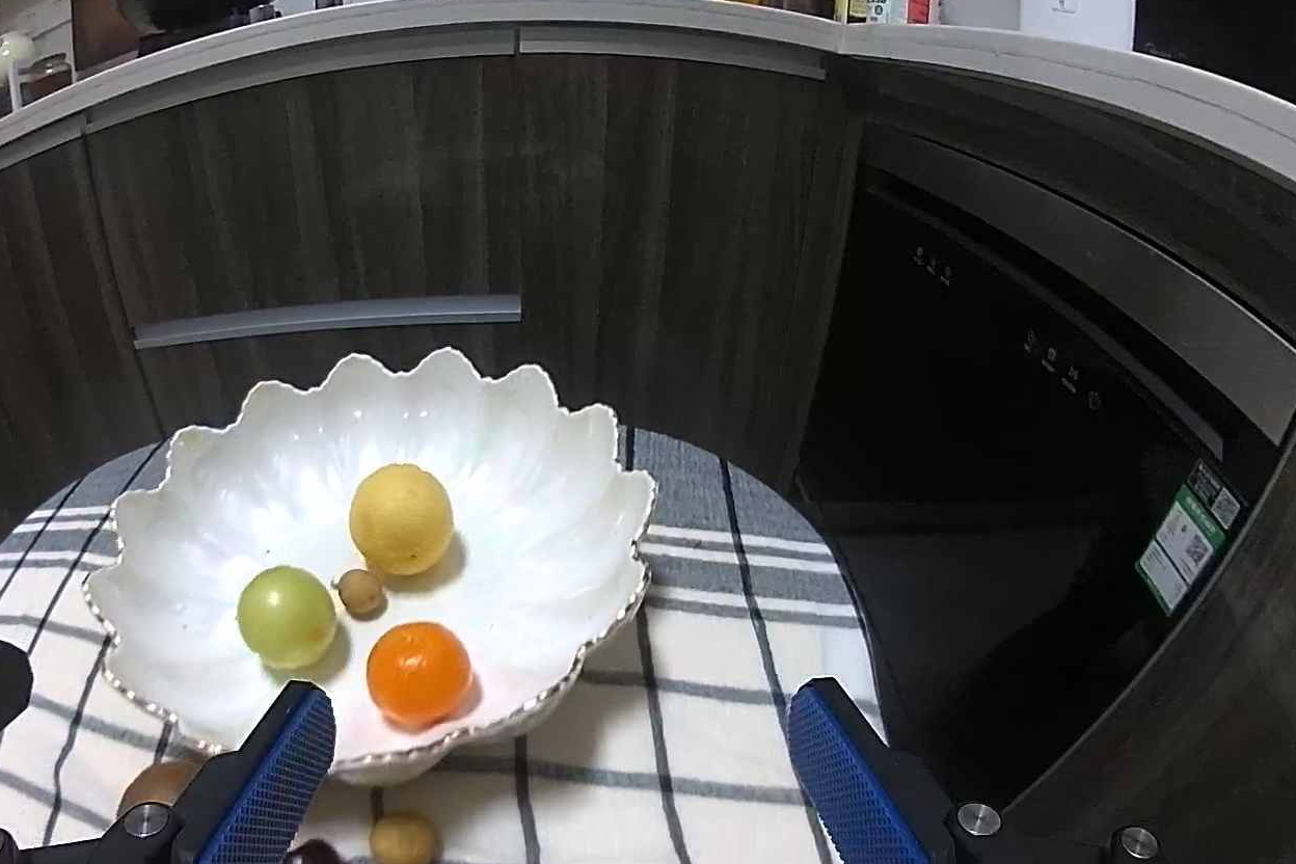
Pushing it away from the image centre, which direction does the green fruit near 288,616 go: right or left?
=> Left.
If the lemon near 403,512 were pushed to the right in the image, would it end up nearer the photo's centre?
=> Yes.
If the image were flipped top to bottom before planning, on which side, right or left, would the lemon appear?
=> Left.
